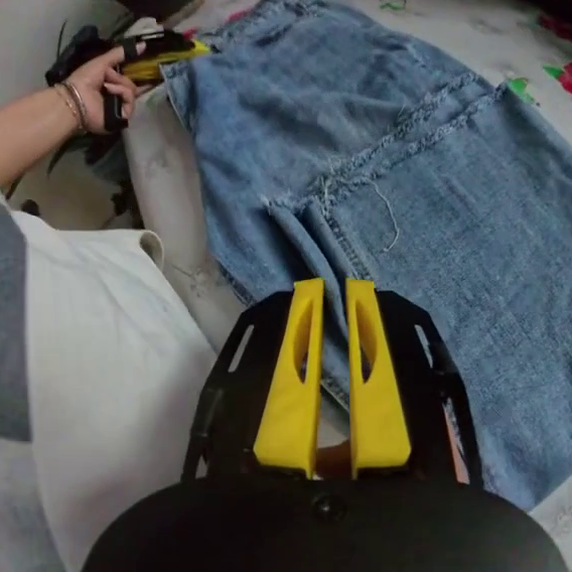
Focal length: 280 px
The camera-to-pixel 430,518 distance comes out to 4 cm.
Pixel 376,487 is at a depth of 5 cm.
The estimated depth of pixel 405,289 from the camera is 22 cm.
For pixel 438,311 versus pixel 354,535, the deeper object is pixel 438,311.
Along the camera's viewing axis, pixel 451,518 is 4 cm out.
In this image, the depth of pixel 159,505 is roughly 5 cm.
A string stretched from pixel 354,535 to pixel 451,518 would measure 2 cm.
